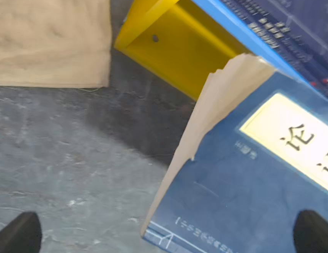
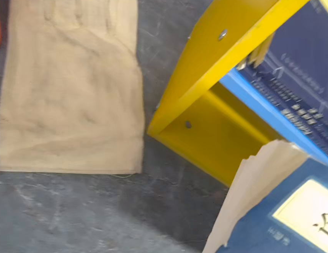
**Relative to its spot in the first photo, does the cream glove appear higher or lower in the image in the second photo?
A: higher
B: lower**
B

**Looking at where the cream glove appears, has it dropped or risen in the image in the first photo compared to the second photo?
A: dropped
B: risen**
B

